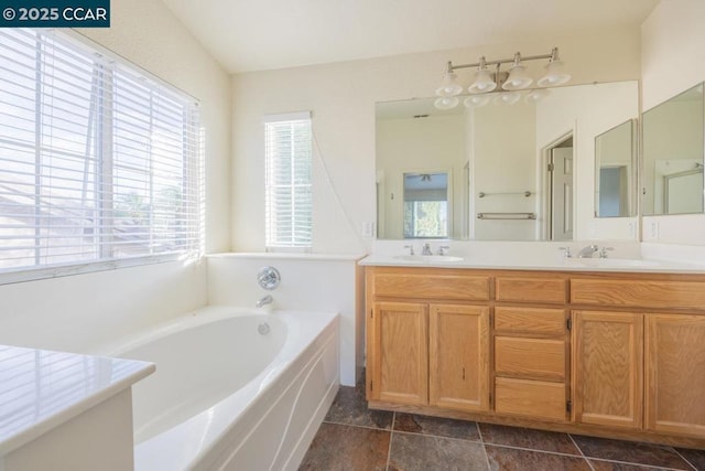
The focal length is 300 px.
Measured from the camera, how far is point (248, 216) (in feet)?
8.36

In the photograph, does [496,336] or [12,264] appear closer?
[12,264]

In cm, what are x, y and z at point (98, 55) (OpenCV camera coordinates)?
(-128, -91, 152)

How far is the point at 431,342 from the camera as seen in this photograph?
5.45 ft

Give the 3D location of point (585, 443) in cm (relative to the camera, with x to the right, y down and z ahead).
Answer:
(117, 104, 151)

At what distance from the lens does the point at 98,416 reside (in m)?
0.49

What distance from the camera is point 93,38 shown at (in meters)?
1.47

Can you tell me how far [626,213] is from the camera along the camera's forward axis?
1979mm

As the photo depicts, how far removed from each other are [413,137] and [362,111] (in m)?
0.44

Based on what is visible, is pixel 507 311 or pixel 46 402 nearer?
pixel 46 402

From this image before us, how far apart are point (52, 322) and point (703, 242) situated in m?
3.13

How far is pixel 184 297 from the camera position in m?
2.09

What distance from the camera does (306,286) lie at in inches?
84.0

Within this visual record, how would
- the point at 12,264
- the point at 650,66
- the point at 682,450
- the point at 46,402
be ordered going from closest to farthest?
the point at 46,402 < the point at 12,264 < the point at 682,450 < the point at 650,66

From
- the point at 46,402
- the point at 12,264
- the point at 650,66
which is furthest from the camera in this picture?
the point at 650,66

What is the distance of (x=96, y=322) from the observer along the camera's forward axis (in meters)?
1.50

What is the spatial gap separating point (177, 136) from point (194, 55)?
614mm

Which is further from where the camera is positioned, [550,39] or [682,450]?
[550,39]

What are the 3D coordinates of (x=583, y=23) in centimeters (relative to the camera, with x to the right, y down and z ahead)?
(148, -136, 194)

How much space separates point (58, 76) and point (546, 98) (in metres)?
2.73

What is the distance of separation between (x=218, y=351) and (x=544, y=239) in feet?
7.40

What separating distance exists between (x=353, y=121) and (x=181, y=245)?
153 cm

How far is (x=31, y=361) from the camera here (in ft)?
1.84
